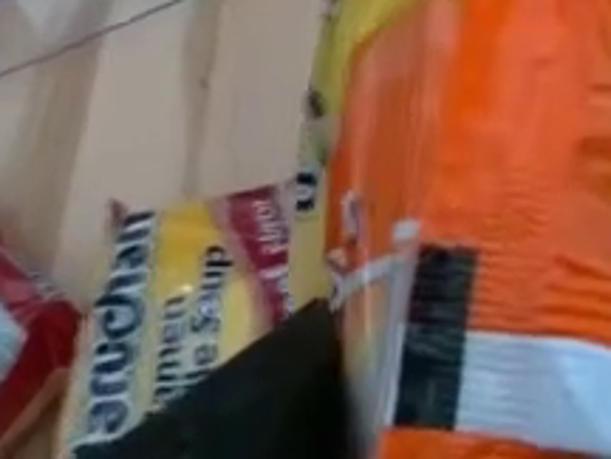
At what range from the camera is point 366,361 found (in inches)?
3.21

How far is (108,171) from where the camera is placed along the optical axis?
321mm

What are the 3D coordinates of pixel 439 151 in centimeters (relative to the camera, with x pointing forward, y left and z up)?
(7.5, -1.1, 0.6)

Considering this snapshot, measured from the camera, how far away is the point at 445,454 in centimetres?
6.9

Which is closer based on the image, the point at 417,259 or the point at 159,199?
the point at 417,259

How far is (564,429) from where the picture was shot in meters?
0.067

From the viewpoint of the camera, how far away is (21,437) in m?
0.265

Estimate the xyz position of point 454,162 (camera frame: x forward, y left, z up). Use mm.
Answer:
(75, -12, 5)

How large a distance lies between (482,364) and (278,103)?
0.834 feet

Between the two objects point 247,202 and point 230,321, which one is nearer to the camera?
point 230,321

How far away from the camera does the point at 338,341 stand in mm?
93

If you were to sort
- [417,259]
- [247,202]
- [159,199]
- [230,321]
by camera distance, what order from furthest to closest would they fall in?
[159,199] > [247,202] > [230,321] > [417,259]

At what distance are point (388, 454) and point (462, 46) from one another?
0.035 meters

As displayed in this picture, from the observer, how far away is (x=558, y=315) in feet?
0.228

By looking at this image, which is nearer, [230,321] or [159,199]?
[230,321]

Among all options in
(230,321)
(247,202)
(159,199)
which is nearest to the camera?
(230,321)

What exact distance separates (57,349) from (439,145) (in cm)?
19.5

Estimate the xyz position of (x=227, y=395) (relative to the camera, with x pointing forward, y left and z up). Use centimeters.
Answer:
(8.0, 0.6, -1.4)

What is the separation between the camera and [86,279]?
299mm

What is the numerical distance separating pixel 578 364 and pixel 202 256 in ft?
0.614

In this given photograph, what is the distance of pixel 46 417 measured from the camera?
27.3cm

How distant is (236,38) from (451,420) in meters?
0.285

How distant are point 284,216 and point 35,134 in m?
0.127
